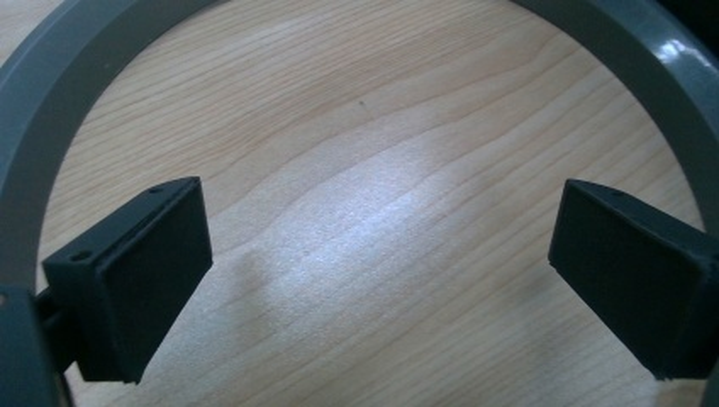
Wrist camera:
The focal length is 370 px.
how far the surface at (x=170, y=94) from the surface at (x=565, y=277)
Best guess: 14.7 centimetres.
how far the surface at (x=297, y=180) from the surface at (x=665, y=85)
Best guess: 14.4 centimetres.
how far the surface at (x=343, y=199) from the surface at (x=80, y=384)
Best guess: 9.0 centimetres.
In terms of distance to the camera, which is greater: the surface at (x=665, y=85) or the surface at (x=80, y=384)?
Farther: the surface at (x=665, y=85)
